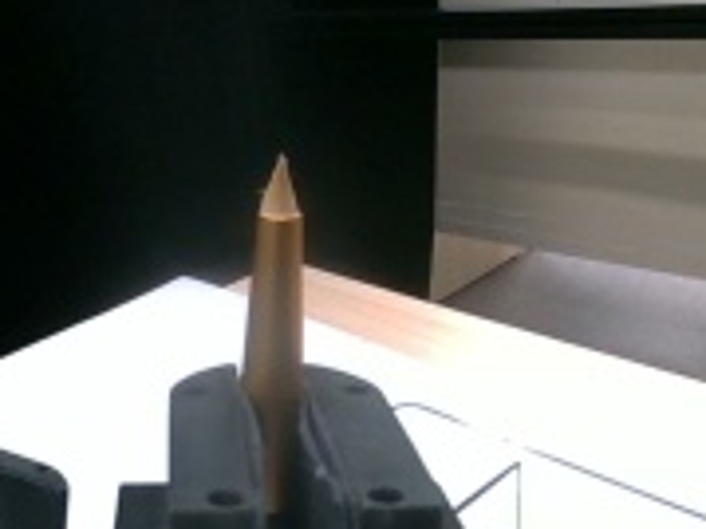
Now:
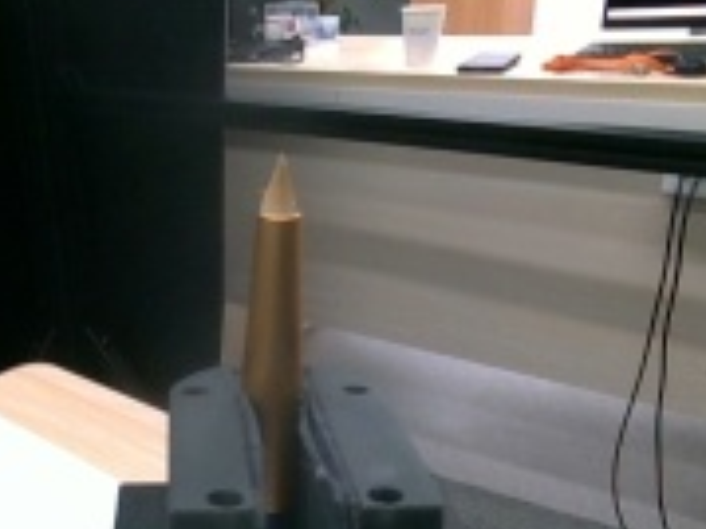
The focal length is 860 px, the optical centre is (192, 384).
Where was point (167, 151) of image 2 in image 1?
[377, 71]
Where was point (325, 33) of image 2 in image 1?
out of view
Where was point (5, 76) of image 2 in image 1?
[209, 10]
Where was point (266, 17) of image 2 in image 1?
out of view
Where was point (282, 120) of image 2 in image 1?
[504, 25]
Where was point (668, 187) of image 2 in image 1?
out of view
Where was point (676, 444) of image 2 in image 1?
out of view
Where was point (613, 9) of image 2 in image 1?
out of view
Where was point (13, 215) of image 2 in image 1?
[217, 149]
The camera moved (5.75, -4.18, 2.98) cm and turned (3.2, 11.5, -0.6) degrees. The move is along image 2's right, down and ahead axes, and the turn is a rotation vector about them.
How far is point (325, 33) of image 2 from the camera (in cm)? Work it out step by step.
Same point in image 1: out of view, so can't triangulate
Depth ≈ 200.7 cm
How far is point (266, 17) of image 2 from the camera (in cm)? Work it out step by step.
Same point in image 1: out of view, so can't triangulate
Depth ≈ 199.2 cm
